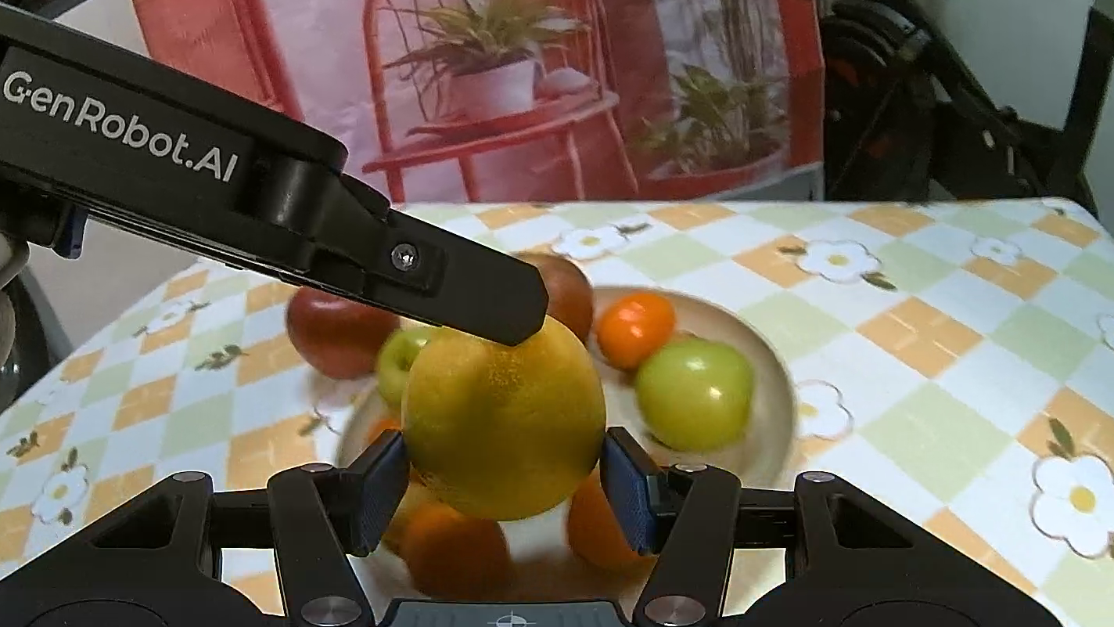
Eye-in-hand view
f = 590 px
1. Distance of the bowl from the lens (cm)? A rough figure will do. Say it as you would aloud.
twenty centimetres
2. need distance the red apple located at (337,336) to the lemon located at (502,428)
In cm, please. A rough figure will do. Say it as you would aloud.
twenty centimetres
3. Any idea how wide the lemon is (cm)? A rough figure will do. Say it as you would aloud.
five centimetres
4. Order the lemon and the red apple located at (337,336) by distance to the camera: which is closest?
the lemon
